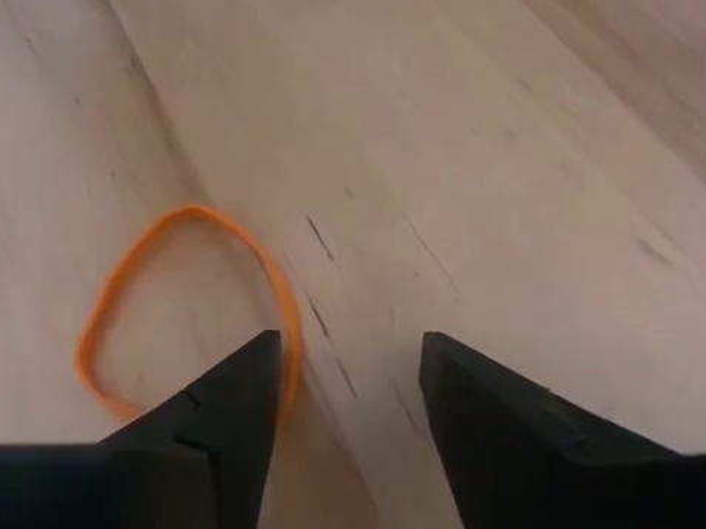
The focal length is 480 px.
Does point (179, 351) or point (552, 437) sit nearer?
point (552, 437)

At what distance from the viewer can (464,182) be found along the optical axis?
12.6 centimetres

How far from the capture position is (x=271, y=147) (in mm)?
134

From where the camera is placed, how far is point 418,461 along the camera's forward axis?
0.335 ft

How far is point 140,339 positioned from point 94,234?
3.5 cm

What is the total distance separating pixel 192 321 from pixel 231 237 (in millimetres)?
24

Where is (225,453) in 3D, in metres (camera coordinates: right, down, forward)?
(-0.017, 0.025, 0.063)

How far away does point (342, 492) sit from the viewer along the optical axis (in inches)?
3.97

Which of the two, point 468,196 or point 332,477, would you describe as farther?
point 468,196

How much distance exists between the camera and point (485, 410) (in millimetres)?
77

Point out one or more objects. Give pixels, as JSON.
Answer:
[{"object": "orange rubber band", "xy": [186, 308]}]

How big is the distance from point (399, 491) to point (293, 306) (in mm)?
47

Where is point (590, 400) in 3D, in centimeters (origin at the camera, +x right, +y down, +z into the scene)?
(5.0, 2.9, 10.5)

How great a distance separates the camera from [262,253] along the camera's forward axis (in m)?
0.122

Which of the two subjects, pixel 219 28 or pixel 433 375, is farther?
pixel 219 28

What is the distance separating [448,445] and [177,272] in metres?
0.077

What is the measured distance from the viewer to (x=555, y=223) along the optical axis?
0.121m

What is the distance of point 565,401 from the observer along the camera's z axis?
0.074m
